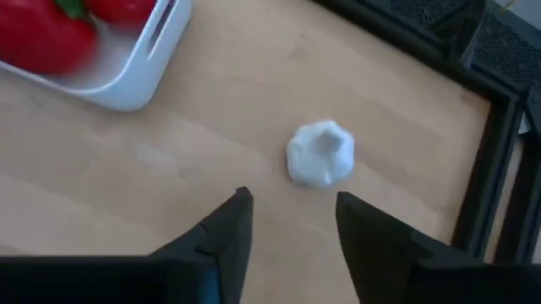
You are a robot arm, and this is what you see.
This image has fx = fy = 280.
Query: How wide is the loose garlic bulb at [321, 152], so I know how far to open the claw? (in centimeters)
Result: 5.5 centimeters
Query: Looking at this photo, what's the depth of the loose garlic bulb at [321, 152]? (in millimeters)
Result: 214 millimeters
